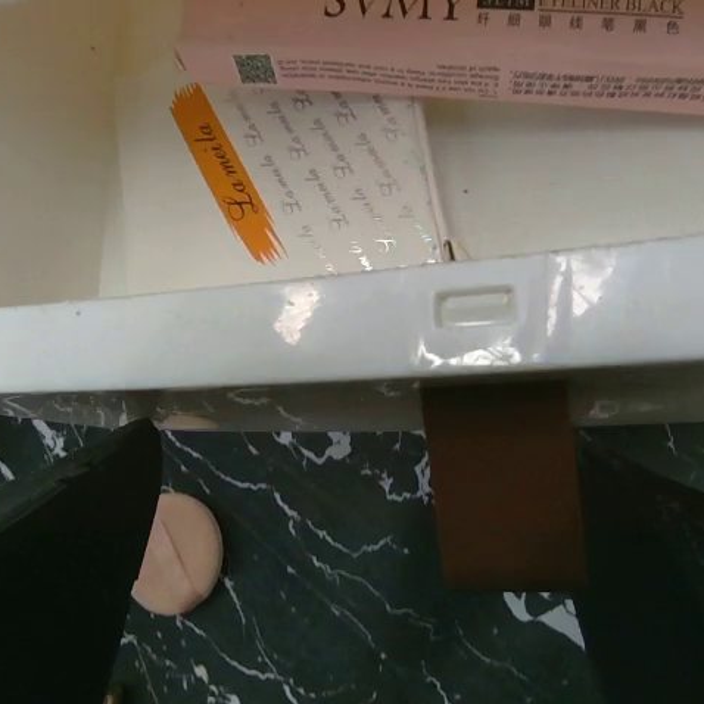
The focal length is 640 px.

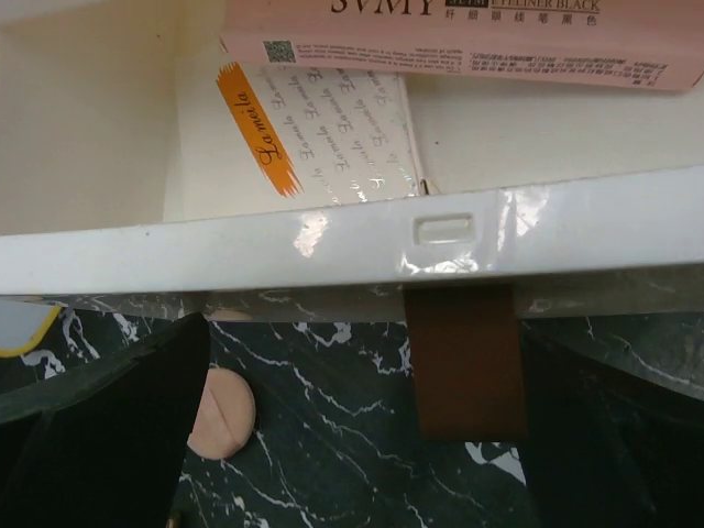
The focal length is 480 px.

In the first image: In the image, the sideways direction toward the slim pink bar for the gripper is right.
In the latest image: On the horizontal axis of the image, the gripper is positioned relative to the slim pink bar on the left.
